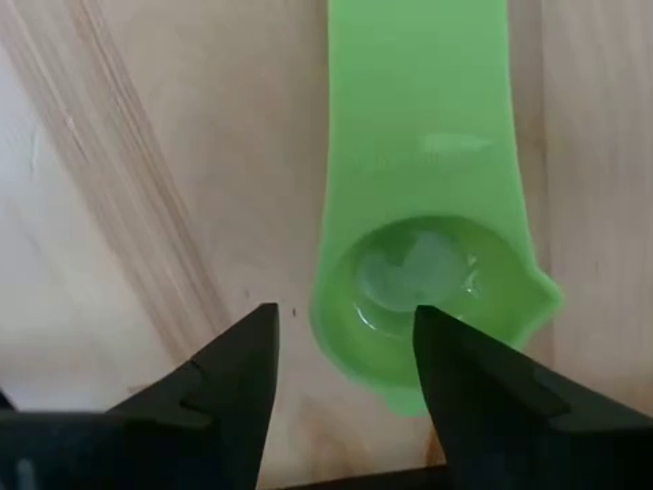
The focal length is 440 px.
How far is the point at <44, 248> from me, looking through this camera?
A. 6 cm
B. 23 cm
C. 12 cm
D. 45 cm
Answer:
C. 12 cm
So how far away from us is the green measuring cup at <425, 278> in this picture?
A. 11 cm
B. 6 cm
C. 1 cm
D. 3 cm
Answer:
A. 11 cm
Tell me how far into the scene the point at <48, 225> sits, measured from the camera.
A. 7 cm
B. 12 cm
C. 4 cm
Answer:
B. 12 cm
